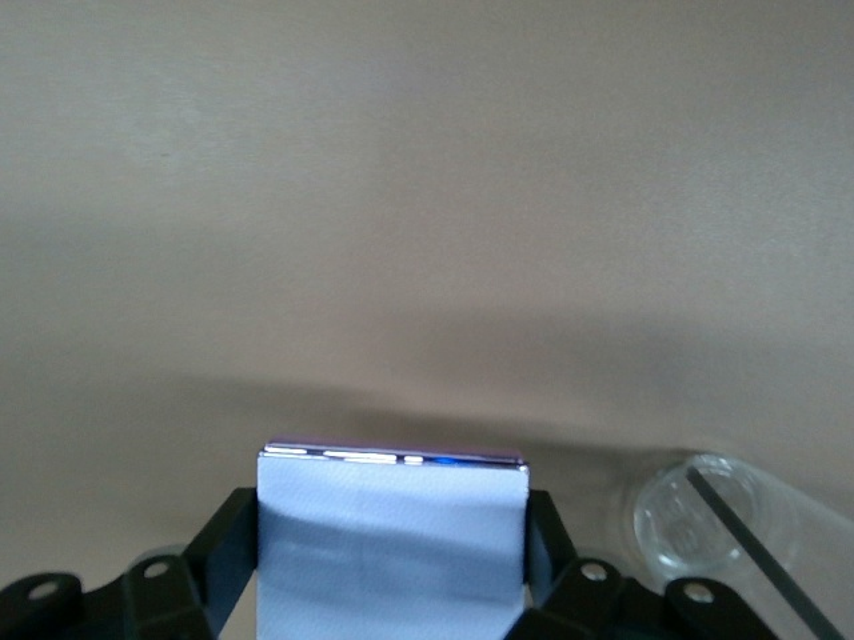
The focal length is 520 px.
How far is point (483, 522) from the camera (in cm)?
14.0
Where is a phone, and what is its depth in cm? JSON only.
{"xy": [387, 543], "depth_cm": 14.2}
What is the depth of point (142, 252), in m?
0.206
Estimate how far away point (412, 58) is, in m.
0.195
